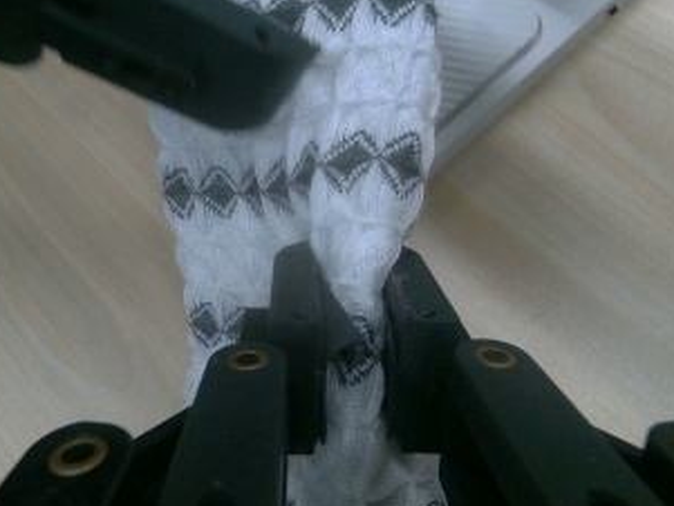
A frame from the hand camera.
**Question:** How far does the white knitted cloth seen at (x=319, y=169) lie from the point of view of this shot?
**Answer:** 8.6cm

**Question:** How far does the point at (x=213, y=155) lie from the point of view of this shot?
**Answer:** 10.4cm

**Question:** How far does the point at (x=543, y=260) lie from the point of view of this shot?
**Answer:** 16.5cm

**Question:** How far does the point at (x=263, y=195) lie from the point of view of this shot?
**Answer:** 9.8cm

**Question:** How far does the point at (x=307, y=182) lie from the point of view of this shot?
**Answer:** 9.1cm

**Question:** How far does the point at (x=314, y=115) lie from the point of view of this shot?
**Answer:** 8.9cm

